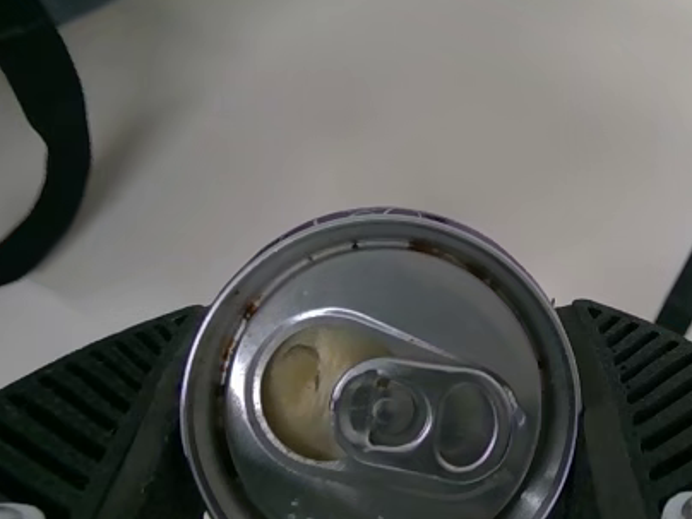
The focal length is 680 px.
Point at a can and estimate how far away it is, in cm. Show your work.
Pixel: (379, 398)
Edge pixels: (198, 481), (563, 335)
Apparent span = sqrt((563 - 198)^2 + (481 - 335)^2) = 393 px
Physical span: about 5.4 cm
Distance = focal length * physical span / apparent span = 680 * 5.4 / 393 = 9.3 cm
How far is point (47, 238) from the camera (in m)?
0.359
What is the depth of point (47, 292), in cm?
35.6
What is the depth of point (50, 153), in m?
0.354
